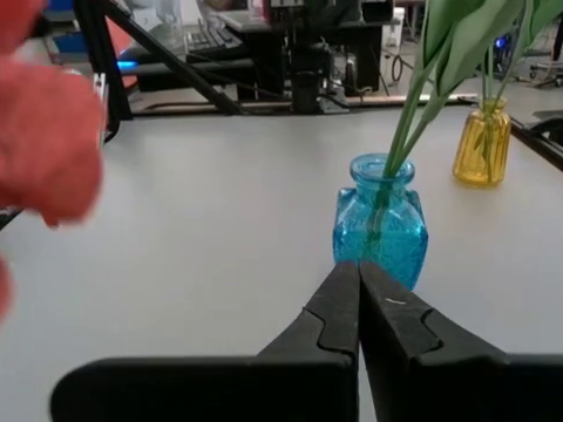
Looking through the camera, the blue vase located at (380, 223) is about 26.3 cm away.
Of the spot at pixel (51, 311) and the spot at pixel (489, 120), the one farther from the camera is the spot at pixel (489, 120).
Of the spot at pixel (304, 219) and the spot at pixel (475, 267), the one sitting further away is the spot at pixel (304, 219).
